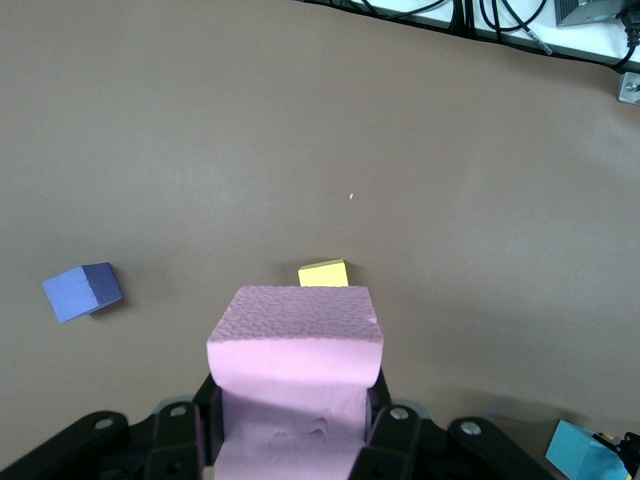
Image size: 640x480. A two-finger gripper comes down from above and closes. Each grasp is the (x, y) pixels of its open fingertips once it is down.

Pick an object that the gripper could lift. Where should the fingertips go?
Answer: [[77, 321], [94, 260]]

